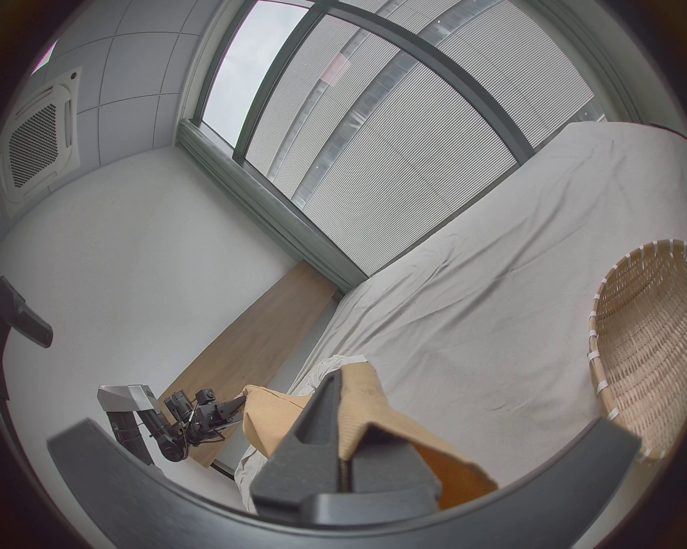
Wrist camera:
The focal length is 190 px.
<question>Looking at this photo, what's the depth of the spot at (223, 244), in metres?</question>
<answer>~1.245 metres</answer>
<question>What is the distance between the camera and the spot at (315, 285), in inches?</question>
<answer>~58.0 inches</answer>
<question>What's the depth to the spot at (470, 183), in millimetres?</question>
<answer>~882 millimetres</answer>
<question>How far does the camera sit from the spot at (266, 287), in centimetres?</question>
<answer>~128.3 centimetres</answer>
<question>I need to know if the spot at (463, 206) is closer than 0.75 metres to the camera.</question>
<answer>Nope</answer>
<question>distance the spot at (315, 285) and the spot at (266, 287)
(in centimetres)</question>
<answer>~38.9 centimetres</answer>
